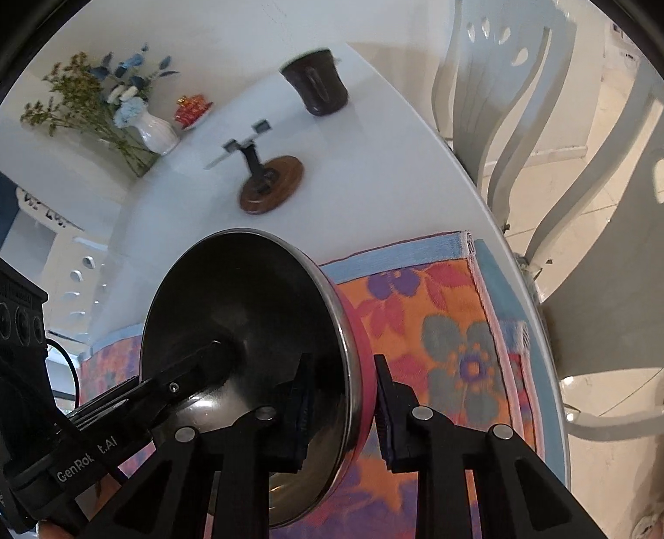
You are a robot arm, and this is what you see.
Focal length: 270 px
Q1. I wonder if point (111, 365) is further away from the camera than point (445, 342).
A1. yes

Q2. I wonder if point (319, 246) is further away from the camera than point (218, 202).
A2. no

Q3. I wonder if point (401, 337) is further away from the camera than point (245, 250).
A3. yes

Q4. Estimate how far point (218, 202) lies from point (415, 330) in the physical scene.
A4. That's roughly 313 millimeters.

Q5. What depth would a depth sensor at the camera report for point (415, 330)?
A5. Looks like 168 millimeters.

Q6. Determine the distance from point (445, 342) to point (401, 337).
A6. Looks like 30 millimeters.

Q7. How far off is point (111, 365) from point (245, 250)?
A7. 410 millimeters or so.

